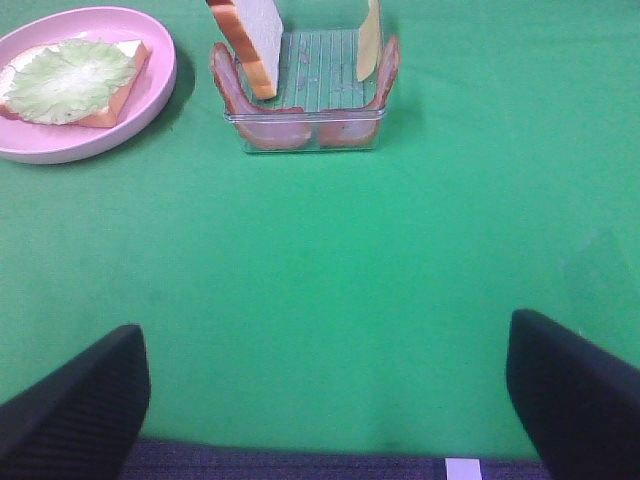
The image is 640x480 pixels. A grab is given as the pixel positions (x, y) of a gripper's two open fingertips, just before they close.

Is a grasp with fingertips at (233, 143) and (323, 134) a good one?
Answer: No

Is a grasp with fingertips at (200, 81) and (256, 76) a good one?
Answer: Yes

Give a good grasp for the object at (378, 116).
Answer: [[206, 99], [279, 91]]

